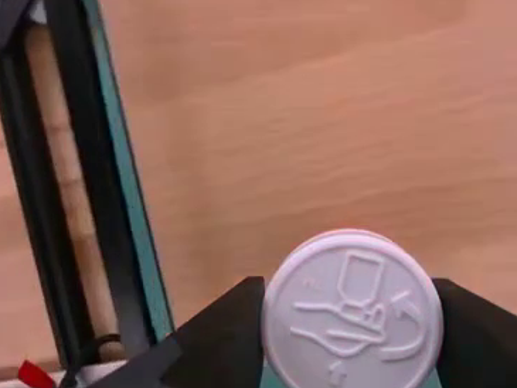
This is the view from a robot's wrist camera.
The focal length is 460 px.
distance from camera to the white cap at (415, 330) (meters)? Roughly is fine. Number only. 0.09
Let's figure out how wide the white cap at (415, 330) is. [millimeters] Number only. 36
